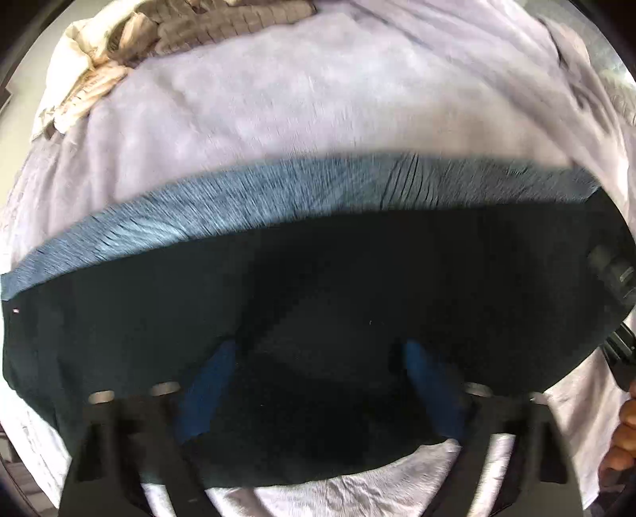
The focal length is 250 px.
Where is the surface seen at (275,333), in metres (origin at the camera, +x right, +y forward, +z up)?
(-0.022, 0.122, -0.032)

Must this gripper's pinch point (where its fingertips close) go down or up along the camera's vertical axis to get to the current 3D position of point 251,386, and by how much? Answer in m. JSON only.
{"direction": "down", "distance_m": 0.026}

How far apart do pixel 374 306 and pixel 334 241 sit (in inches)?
1.62

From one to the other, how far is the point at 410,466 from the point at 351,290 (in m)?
0.107

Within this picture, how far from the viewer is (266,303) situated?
4.95 inches

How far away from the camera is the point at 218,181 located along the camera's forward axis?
14.0 cm

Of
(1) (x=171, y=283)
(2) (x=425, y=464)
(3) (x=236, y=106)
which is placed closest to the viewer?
(2) (x=425, y=464)

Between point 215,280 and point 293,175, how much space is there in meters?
0.077

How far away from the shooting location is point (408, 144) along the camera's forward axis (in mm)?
144

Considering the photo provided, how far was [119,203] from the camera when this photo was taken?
0.463 ft

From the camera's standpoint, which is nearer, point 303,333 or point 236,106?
point 303,333

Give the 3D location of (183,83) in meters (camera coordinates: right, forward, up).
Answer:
(-0.147, 0.177, 0.204)

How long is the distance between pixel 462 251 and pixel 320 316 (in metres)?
0.093

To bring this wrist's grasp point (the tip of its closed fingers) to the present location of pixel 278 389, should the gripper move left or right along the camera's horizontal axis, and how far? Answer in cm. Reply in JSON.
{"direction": "left", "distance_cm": 2.1}

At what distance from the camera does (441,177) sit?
0.138 metres

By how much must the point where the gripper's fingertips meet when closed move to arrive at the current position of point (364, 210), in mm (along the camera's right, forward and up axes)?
(26, 5, 69)

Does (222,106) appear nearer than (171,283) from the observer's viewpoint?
No

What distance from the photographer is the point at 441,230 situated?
133 mm

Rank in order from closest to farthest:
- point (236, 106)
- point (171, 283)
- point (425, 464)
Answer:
point (425, 464) → point (171, 283) → point (236, 106)

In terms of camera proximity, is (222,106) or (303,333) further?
(222,106)

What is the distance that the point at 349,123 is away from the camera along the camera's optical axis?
5.82 inches

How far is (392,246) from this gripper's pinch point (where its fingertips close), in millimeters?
63

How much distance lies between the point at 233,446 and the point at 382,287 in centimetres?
12.3

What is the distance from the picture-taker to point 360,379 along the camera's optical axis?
0.380ft

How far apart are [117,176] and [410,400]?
10.80 inches

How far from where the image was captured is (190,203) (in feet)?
0.452

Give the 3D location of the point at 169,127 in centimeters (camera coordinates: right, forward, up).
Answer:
(-12.9, 15.5, 12.3)
